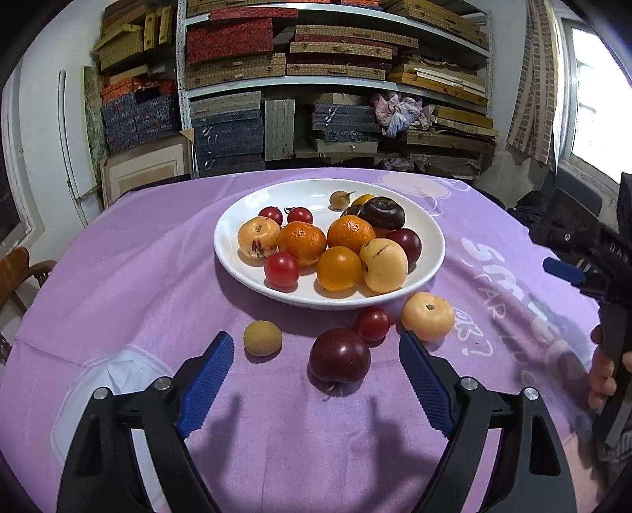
Question: How far into the scene is the spot at <165, 345>, counting from the camera (cm)?
Answer: 17.3

Question: camera to the spot at <228, 225> distance pls
(in cm)
Answer: 26.5

Question: How far away does the spot at <397, 153> sit from the point where this was shot (cm)?
Answer: 127.2

Question: Which lies at a shorter distance from the camera: the spot at <138, 349> or the spot at <402, 185>?
Answer: spot at <138, 349>

Question: Tell me the distance between the camera and the spot at <199, 337>. (in cm)
Answer: 18.4

Question: How far away does the spot at <223, 150> sit from the point where this was shot (cm)?
Answer: 115.7

